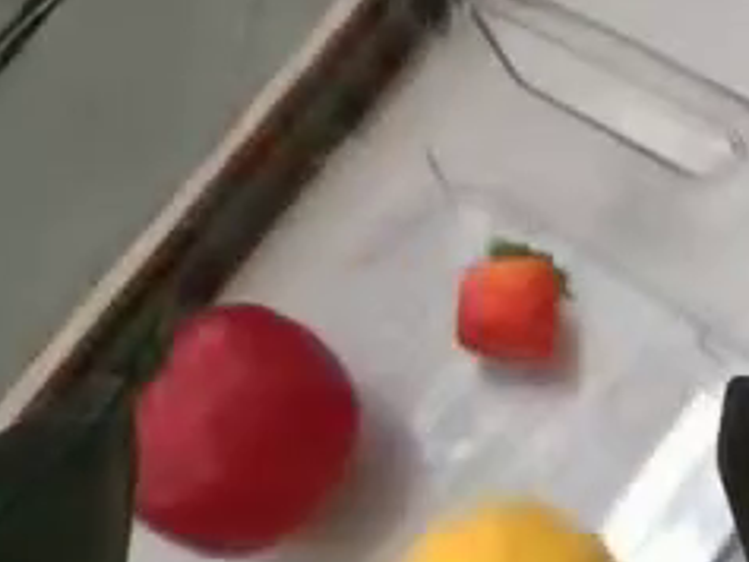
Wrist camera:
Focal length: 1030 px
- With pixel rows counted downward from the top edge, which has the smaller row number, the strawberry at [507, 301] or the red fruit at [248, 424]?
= the strawberry
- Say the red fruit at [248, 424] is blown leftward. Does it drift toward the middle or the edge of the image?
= the edge
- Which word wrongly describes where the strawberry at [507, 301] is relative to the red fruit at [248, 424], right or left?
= left
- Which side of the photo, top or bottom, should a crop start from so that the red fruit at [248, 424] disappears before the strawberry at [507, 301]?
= bottom
